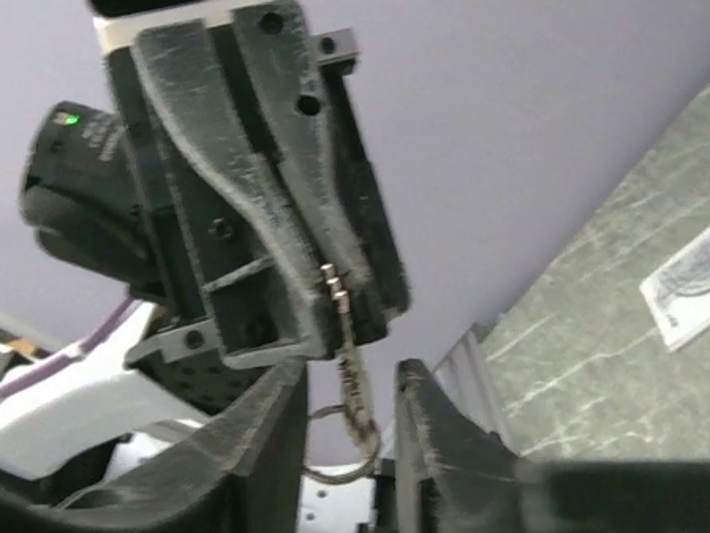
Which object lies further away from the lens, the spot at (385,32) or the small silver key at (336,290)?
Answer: spot at (385,32)
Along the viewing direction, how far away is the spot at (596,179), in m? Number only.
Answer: 0.708
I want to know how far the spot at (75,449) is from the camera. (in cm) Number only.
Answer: 43.8
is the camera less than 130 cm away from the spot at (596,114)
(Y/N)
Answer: Y
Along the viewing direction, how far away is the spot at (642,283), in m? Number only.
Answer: 0.589
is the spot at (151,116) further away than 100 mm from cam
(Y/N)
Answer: Y
